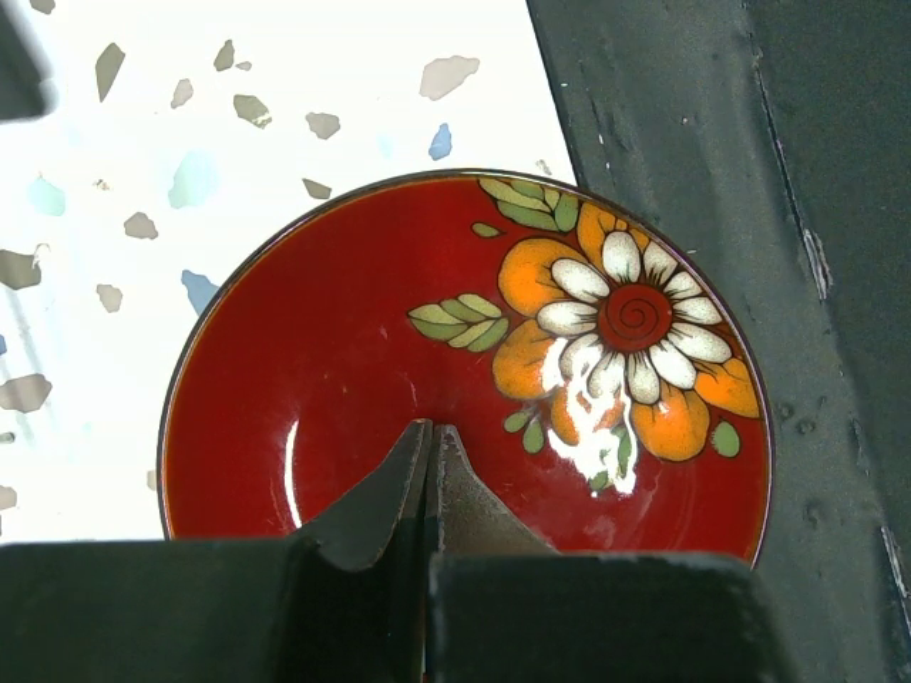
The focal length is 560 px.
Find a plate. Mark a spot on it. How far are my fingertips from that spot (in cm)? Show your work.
Where the fingertips would meet: pixel (433, 437), depth ~ 14.8 cm
Plate: pixel (504, 306), depth ~ 14.8 cm
Ahead = object depth - fingertip depth = 14.8 - 14.8 = 0.0 cm
Right of the fingertips ~ 1.9 cm
Down from the fingertips ~ -3.5 cm
Distance = sqrt(ahead**2 + right**2 + down**2) = sqrt(0.0**2 + 1.9**2 + (-3.5)**2) = 4.0 cm
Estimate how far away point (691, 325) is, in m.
0.142
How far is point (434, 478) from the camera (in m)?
0.103
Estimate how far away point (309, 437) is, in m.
0.148
